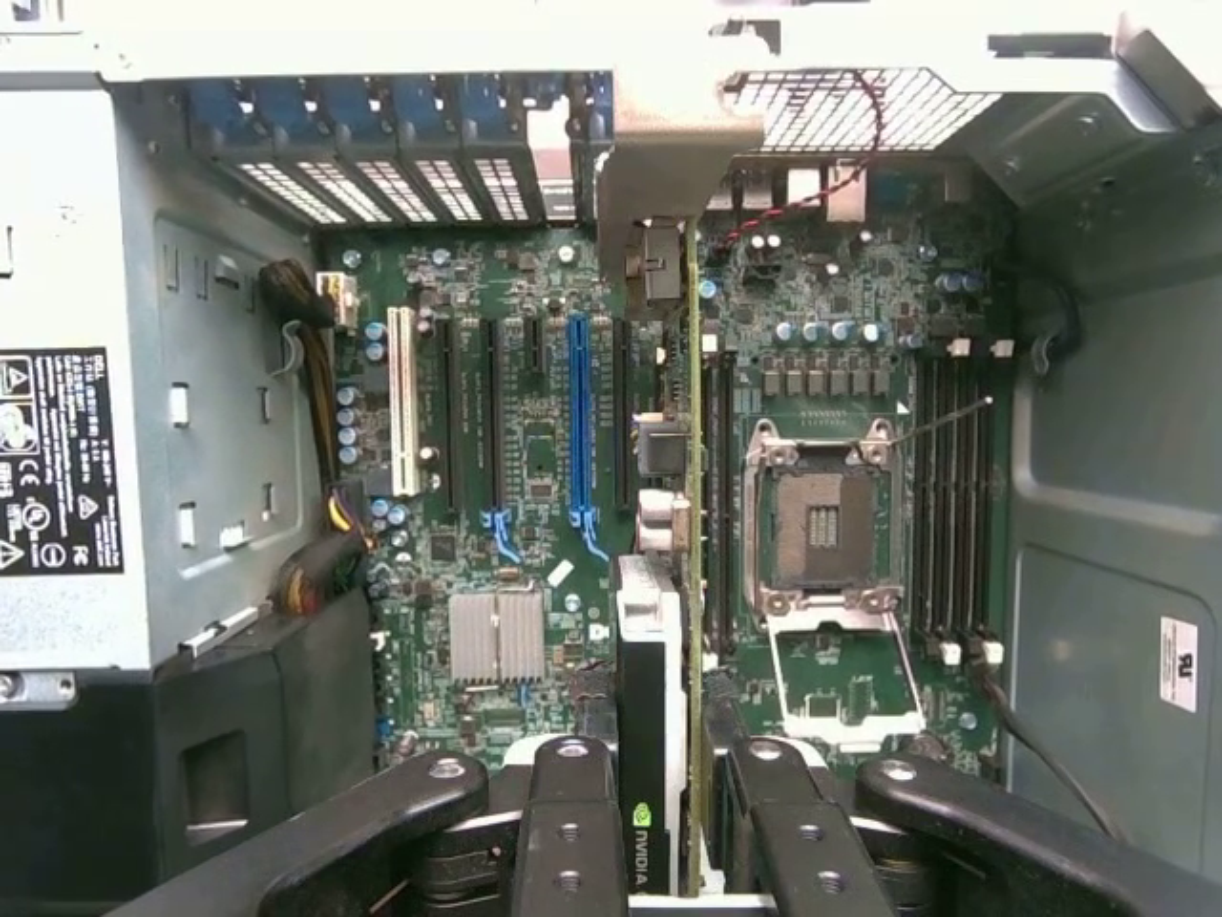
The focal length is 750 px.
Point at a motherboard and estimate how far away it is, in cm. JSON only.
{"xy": [510, 411], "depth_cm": 35.6}
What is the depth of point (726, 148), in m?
0.110
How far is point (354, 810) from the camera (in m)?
0.089
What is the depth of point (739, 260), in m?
0.352
